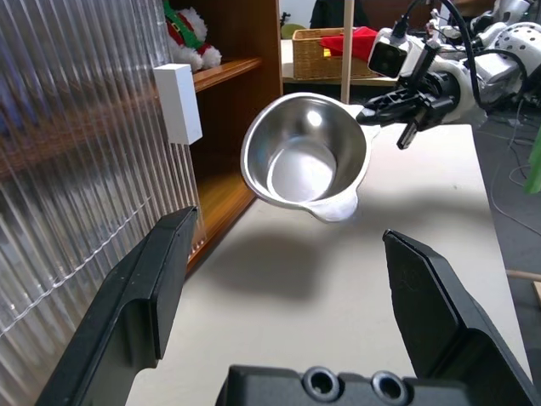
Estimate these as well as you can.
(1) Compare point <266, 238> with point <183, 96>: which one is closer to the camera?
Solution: Point <183, 96>.
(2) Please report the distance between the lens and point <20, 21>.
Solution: 15.5 centimeters.
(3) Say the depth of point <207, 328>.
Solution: 26.7 centimeters.
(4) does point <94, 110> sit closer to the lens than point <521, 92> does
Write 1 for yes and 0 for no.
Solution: 1
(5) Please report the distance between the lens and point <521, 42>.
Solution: 33.4 centimeters.
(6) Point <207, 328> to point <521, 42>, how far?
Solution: 40.8 centimeters.
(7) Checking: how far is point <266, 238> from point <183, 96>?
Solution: 17.9 centimeters.
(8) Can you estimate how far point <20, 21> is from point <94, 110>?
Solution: 5.4 centimeters.
